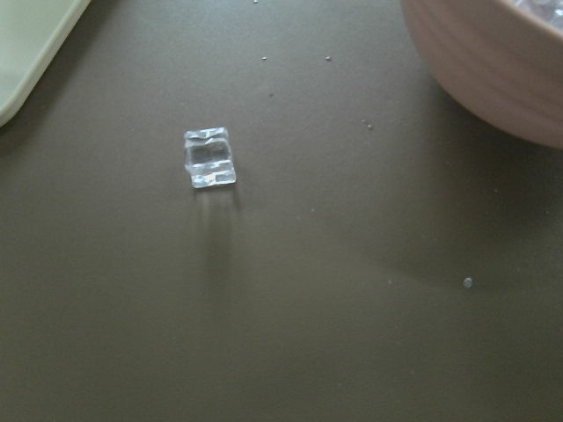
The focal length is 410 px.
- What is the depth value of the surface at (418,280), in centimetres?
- About 18.6 centimetres.
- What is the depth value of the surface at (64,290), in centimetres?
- About 18.7 centimetres.
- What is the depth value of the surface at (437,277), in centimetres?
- About 18.6 centimetres.
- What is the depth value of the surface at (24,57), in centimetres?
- About 24.3 centimetres.
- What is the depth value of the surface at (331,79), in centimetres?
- About 23.7 centimetres.
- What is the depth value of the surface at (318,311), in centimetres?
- About 18.1 centimetres.
